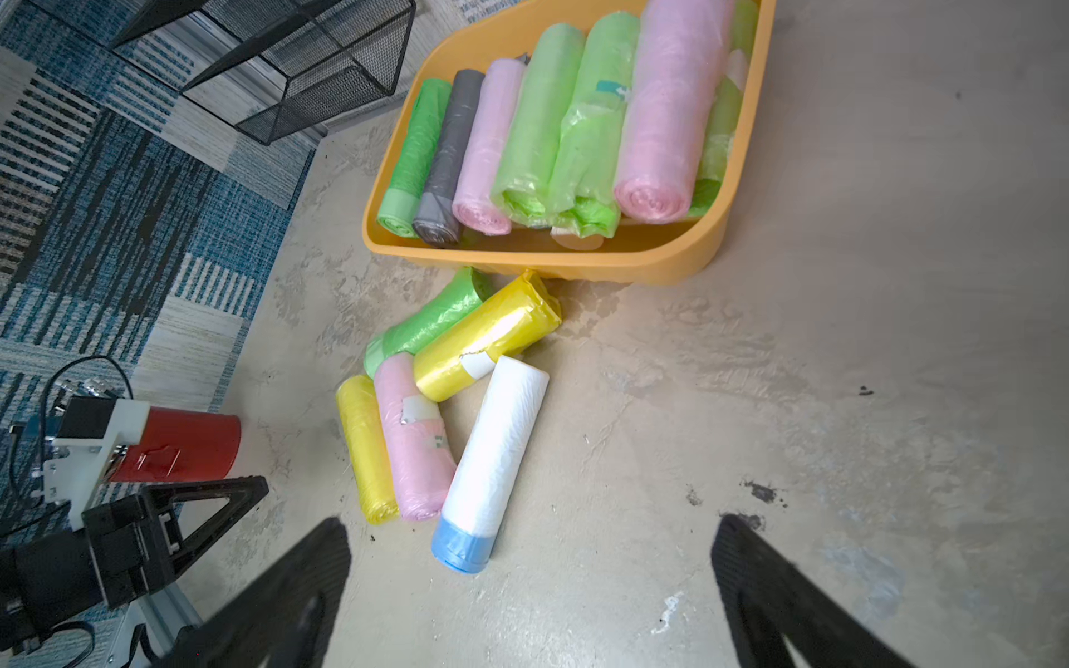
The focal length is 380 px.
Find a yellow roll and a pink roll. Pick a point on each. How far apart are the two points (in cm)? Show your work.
Yellow roll: pixel (358, 404), depth ≈ 36.8 cm
Pink roll: pixel (685, 38), depth ≈ 22.2 cm
Offset in the image plane ≈ 34.6 cm
Depth offset = 36.8 - 22.2 = 14.6 cm
Total distance = sqrt(offset in the image plane^2 + depth offset^2) = sqrt(34.6^2 + 14.6^2) = 37.6 cm
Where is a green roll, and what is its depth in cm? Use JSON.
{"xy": [398, 207], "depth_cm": 35.2}
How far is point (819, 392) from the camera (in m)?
0.221
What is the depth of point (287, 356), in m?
0.548
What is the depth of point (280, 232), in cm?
73.7
